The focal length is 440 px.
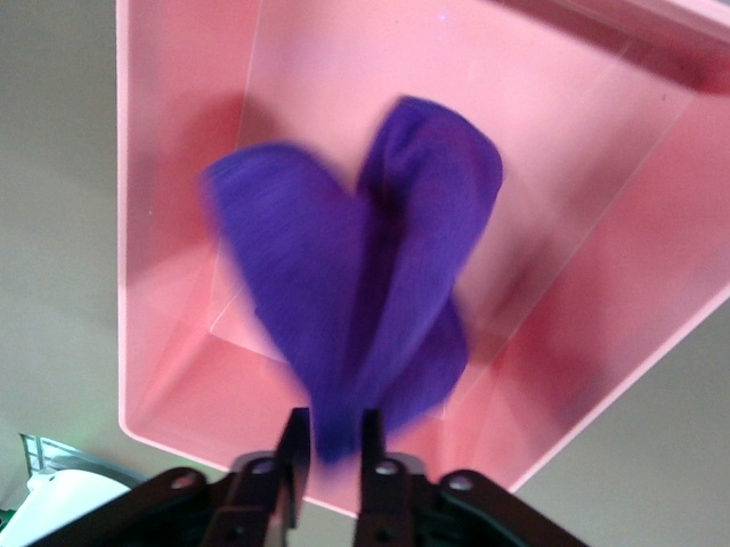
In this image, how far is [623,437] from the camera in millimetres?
361

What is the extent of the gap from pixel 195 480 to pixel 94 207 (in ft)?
0.91

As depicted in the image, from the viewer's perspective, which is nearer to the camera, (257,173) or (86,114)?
(257,173)

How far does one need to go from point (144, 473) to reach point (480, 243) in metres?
0.50

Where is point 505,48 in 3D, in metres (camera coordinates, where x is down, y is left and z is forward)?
(-0.114, -0.069, 0.220)

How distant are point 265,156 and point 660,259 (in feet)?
0.61

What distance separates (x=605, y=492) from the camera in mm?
405

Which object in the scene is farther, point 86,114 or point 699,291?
point 86,114

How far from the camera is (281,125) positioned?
260 mm

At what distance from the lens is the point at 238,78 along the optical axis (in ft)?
0.79

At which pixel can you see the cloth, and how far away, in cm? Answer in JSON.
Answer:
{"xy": [354, 274], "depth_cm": 17.7}

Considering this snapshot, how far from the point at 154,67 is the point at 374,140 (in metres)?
0.12

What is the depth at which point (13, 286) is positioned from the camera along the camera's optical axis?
37.9 centimetres

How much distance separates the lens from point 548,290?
288mm

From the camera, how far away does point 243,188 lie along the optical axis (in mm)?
198

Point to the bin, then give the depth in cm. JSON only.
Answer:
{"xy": [183, 91], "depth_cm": 19.7}

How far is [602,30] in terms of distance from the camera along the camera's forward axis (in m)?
0.21

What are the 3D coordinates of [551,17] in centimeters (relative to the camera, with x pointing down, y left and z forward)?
(-12.3, -8.8, 20.9)

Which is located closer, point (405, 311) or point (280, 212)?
point (405, 311)
